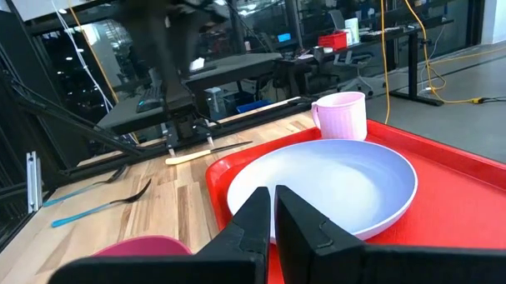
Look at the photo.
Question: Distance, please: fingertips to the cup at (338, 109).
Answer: ~407 mm.

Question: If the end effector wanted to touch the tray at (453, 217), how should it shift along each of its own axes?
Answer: 224 mm right / 121 mm down / 161 mm forward.

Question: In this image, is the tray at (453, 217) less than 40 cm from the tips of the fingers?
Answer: Yes.

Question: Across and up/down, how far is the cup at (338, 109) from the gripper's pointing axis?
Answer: 153 mm right / 43 mm down.

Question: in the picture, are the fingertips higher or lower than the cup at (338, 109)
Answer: Lower.

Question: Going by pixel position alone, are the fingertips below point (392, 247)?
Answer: No.

